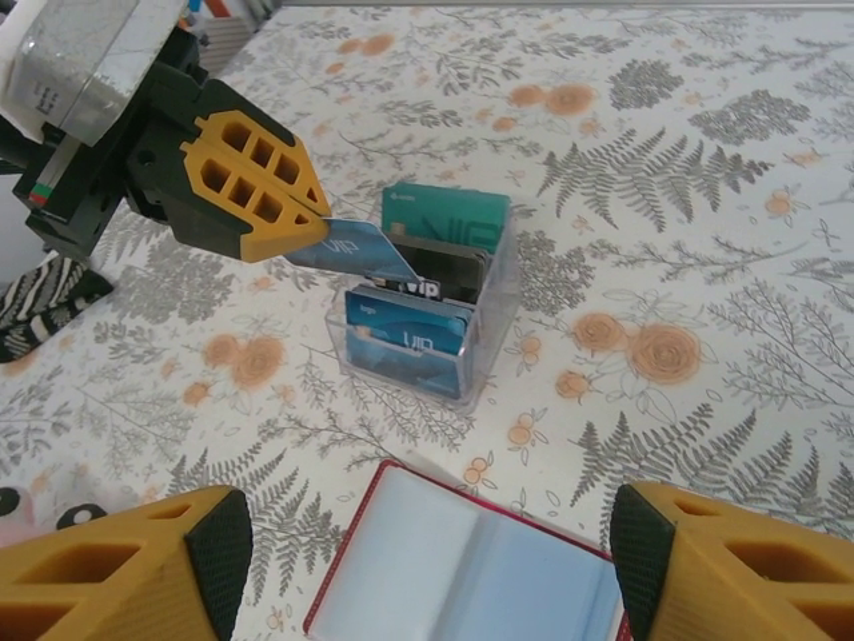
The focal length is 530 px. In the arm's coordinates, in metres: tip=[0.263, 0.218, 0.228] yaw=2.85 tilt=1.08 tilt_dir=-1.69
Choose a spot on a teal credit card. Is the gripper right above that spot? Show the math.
Teal credit card: at (461, 217)
Where the gripper would land: (565, 612)
Gap right in the picture ~ -0.027 m
Gap up in the picture ~ 0.218 m
Picture right, in the arm's axes = (cos(yaw), sin(yaw)) = (cos(2.85), sin(2.85)) = (-0.958, 0.287)
Picture up, in the arm's axes = (-sin(yaw), cos(yaw)) = (-0.287, -0.958)
Move = gap right * picture right + gap up * picture up = -0.027 * (-0.958, 0.287) + 0.218 * (-0.287, -0.958) = (-0.037, -0.217) m
Goal = tip + move = (0.263, 0.218) + (-0.037, -0.217) = (0.226, 0.001) m
Length of the move = sqrt((-0.037)**2 + (-0.217)**2) = 0.220 m
Lined up (within 0.02 m)? 0.220 >= 0.02, so no
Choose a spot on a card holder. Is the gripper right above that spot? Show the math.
Card holder: at (451, 379)
Where the gripper would land: (565, 612)
Gap right in the picture ~ -0.048 m
Gap up in the picture ~ 0.124 m
Picture right, in the arm's axes = (cos(yaw), sin(yaw)) = (cos(2.85), sin(2.85)) = (-0.958, 0.287)
Picture up, in the arm's axes = (-sin(yaw), cos(yaw)) = (-0.287, -0.958)
Move = gap right * picture right + gap up * picture up = -0.048 * (-0.958, 0.287) + 0.124 * (-0.287, -0.958) = (0.010, -0.133) m
Goal = tip + move = (0.263, 0.218) + (0.010, -0.133) = (0.273, 0.085) m
Length of the move = sqrt(0.010**2 + (-0.133)**2) = 0.133 m
Lined up (within 0.02 m)? 0.133 >= 0.02, so no
